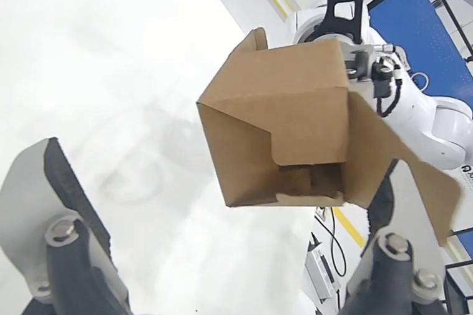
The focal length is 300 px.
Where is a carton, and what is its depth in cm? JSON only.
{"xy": [288, 134], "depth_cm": 16.2}
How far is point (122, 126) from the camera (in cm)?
37.5
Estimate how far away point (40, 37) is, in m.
0.337
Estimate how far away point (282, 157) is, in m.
0.170
